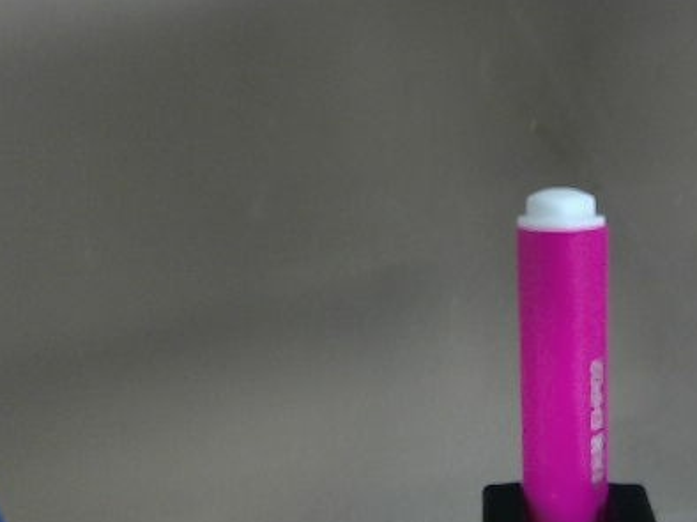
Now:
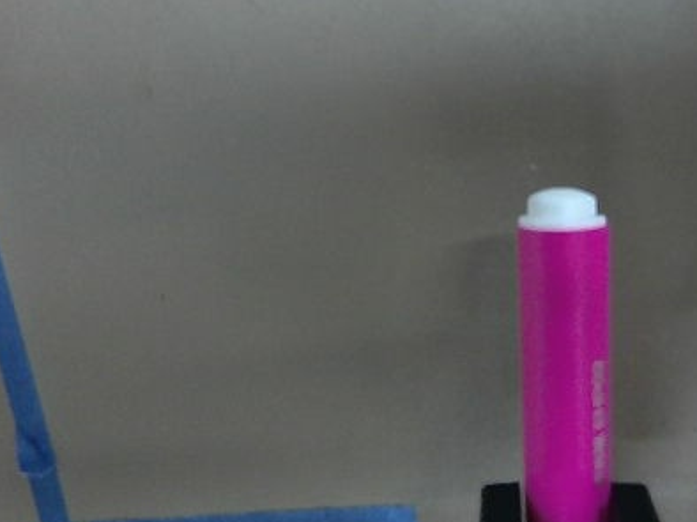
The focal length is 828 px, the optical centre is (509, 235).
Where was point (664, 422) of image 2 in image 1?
hidden
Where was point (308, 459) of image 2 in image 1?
out of view
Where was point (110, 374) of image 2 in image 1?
[77, 494]
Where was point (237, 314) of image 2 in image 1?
[199, 434]
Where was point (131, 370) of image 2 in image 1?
[98, 489]
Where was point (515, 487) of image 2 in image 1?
on the gripper
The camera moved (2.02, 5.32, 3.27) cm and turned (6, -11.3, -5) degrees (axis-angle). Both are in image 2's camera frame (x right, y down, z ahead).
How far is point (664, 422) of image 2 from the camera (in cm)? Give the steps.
Match in image 1: hidden, so can't triangulate
Estimated depth ~ 17.8 cm
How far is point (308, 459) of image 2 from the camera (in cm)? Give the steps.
Match in image 1: out of view, so can't triangulate
Estimated depth ~ 20.1 cm
